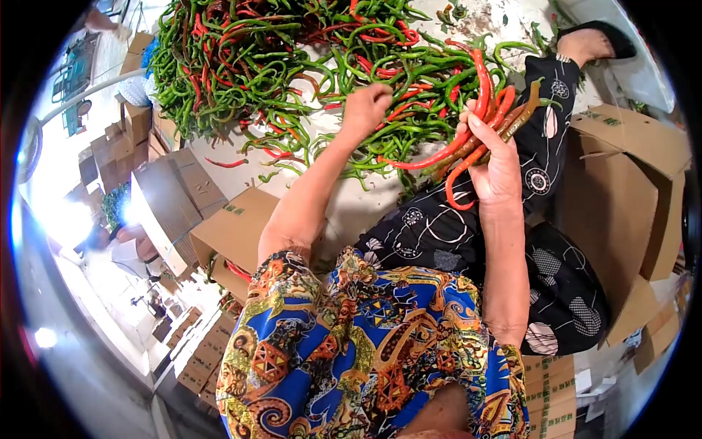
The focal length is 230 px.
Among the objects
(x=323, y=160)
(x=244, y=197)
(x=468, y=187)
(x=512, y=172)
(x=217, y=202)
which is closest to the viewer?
(x=512, y=172)

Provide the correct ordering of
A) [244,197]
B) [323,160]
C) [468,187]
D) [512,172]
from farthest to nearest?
[244,197] → [323,160] → [468,187] → [512,172]

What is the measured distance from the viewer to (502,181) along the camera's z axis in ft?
0.714

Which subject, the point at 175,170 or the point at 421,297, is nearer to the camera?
the point at 421,297

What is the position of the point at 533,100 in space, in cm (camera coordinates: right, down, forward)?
(23.7, -16.4, 19.8)

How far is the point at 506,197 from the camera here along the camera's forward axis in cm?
22.3

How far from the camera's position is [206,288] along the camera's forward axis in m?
1.657

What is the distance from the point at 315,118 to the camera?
58.0 cm

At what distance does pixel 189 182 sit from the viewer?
76.8 centimetres

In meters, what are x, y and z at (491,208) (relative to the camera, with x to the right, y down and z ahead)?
(0.168, -0.017, 0.245)

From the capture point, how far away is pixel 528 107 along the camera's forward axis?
19.9 centimetres

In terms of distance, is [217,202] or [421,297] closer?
[421,297]

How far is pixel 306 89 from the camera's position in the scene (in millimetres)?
532

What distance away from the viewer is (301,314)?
0.194 meters

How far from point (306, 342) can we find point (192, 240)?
0.621m

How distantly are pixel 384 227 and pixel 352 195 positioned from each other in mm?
311

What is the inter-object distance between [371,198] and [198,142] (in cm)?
81.8

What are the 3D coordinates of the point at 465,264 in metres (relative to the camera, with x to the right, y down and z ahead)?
(0.187, 0.073, 0.350)

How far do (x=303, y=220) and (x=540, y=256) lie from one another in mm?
423

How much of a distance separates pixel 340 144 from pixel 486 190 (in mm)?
221

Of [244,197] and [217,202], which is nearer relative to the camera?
[244,197]

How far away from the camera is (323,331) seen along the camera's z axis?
0.191 m

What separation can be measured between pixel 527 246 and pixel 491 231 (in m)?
0.167
